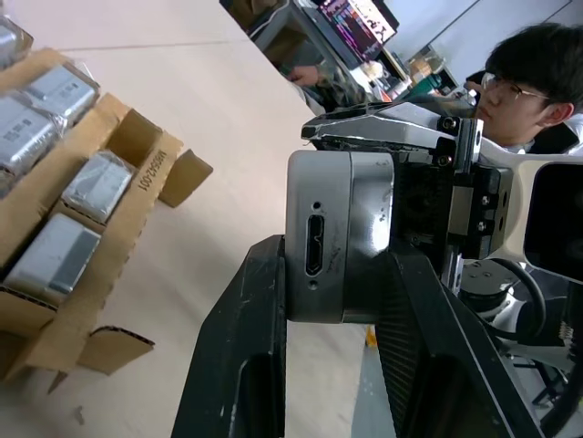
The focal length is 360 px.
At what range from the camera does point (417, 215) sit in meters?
0.126

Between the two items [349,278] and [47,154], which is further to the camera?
[47,154]

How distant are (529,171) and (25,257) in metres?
0.196

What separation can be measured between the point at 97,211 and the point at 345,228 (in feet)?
0.467

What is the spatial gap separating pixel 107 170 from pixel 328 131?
13.2cm

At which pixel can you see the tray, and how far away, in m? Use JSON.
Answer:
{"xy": [124, 224], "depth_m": 0.192}

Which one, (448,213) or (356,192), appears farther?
(448,213)

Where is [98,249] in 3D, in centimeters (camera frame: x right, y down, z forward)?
(-9.4, 1.4, 17.3)

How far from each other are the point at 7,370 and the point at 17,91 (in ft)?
0.443

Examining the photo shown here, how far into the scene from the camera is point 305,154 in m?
0.088

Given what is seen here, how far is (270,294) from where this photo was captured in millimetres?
69

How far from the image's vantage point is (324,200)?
84 mm

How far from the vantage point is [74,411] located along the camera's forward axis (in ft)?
0.545

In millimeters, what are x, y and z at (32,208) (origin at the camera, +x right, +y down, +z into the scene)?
(-120, -6, 163)

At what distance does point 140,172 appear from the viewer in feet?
0.725

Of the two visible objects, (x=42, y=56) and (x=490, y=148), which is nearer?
(x=490, y=148)

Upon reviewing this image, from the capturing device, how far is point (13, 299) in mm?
137

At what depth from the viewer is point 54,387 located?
16.6 centimetres
